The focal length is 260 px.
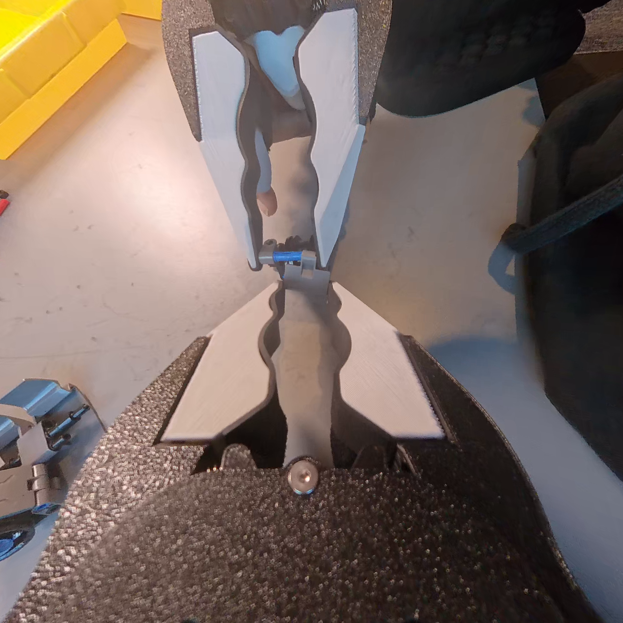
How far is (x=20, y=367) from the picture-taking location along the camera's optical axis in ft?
0.596

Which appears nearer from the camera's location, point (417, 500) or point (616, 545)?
point (417, 500)

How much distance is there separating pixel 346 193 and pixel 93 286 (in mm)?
199

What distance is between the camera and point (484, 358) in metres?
0.155

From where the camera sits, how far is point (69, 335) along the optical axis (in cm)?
18.6

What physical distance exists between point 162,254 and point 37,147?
0.196m

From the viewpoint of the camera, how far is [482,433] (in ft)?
0.211

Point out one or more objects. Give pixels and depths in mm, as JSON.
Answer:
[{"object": "blue pin", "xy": [287, 256], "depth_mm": 135}]

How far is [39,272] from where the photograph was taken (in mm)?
206

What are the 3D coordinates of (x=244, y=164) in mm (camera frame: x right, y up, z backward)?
(-31, 69, -123)

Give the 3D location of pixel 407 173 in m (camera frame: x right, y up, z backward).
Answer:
(0.074, 0.106, -0.201)

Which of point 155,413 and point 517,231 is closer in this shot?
point 155,413

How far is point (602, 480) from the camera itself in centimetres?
13.1

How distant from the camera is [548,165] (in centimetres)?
17.2

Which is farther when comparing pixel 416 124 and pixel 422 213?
pixel 416 124

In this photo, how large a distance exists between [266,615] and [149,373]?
0.552 ft

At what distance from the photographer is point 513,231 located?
6.74 inches

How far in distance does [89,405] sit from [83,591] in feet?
0.548
